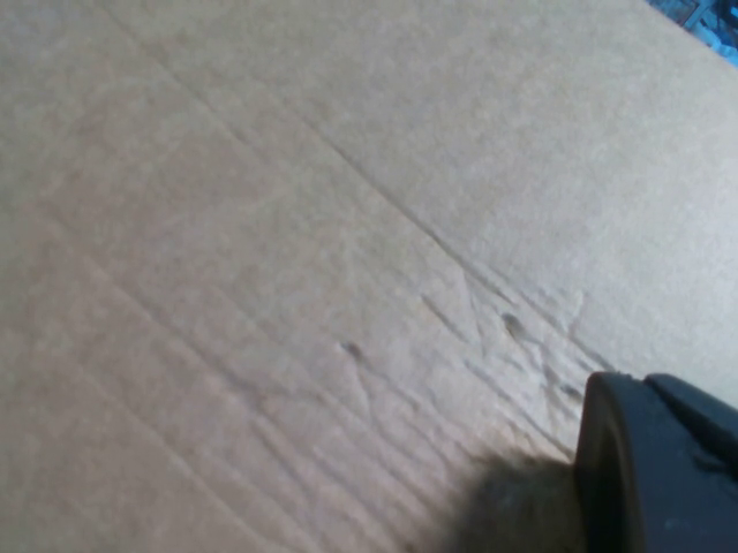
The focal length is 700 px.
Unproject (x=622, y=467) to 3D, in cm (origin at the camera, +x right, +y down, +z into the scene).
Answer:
(3.1, 2.3, 8.7)

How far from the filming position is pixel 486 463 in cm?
11.3

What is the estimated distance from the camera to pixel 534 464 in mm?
116

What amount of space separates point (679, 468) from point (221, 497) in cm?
6.0

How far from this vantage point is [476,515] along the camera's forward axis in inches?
4.27

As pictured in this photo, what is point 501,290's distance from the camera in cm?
13.2

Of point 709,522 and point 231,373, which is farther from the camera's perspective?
point 231,373

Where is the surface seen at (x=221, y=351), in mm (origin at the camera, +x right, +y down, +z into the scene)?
(-23, 11, 109)

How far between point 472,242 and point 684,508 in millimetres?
68

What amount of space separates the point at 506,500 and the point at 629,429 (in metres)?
0.027

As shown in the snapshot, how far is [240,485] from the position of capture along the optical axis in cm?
10.0

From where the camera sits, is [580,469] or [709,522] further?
[580,469]

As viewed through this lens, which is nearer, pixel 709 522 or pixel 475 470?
pixel 709 522

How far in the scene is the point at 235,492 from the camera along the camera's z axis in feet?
0.327

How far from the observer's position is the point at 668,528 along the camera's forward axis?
0.073 metres

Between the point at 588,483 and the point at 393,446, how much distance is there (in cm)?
2.9

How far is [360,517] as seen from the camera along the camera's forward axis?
4.03 inches

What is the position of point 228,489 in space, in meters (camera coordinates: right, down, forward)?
(-0.020, 0.029, 0.100)

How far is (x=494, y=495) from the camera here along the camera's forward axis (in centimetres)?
11.1
